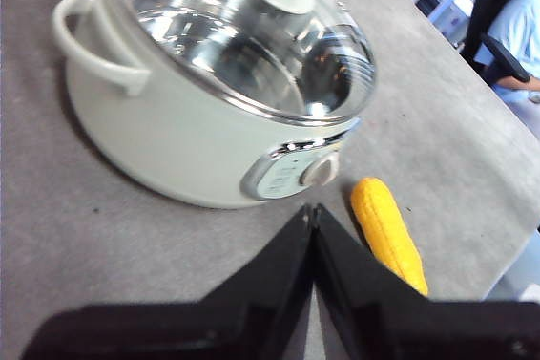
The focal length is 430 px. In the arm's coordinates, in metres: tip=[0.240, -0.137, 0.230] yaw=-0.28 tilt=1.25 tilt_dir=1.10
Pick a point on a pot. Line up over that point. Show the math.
Pot: at (217, 21)
Going straight down, the gripper lands: below the image
Error right in the image ≈ -0.034 m
Error up in the image ≈ 0.337 m
Image right, in the arm's axes = (cos(yaw), sin(yaw)) = (cos(-0.28), sin(-0.28)) = (0.961, -0.276)
Image up, in the arm's axes = (-sin(yaw), cos(yaw)) = (0.276, 0.961)
Move = error right × image right + error up × image up = -0.034 × (0.961, -0.276) + 0.337 × (0.276, 0.961) = (0.060, 0.333) m
Target = tip + move = (0.240, -0.137) + (0.060, 0.333) = (0.300, 0.196) m
Distance to move = √(0.060² + 0.333²) = 0.338 m
Already lined up (within 0.02 m)? 0.338 ≥ 0.02, so no
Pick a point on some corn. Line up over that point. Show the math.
Corn: at (374, 204)
Going straight down, the gripper lands: below the image
Error right in the image ≈ 0.179 m
Error up in the image ≈ 0.206 m
Image right, in the arm's axes = (cos(yaw), sin(yaw)) = (cos(-0.28), sin(-0.28)) = (0.961, -0.276)
Image up, in the arm's axes = (-sin(yaw), cos(yaw)) = (0.276, 0.961)
Move = error right × image right + error up × image up = 0.179 × (0.961, -0.276) + 0.206 × (0.276, 0.961) = (0.229, 0.149) m
Target = tip + move = (0.240, -0.137) + (0.229, 0.149) = (0.469, 0.012) m
Distance to move = √(0.229² + 0.149²) = 0.273 m
Already lined up (within 0.02 m)? 0.273 ≥ 0.02, so no
